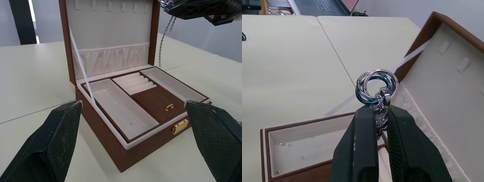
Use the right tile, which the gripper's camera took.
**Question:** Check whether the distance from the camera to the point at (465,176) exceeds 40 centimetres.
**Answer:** No

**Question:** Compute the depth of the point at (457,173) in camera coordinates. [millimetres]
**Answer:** From the lens, the point at (457,173) is about 196 millimetres away.

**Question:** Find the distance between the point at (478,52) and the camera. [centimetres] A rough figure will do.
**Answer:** Seen from the camera, the point at (478,52) lies at a depth of 18 centimetres.

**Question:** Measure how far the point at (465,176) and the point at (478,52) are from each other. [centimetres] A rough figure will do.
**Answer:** As the crow flies, the point at (465,176) to the point at (478,52) is 13 centimetres.

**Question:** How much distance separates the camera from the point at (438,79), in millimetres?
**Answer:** The estimated depth of the point at (438,79) from the camera is 222 millimetres.

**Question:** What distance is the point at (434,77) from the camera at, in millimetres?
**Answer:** The distance between the lens and the point at (434,77) is 228 millimetres.

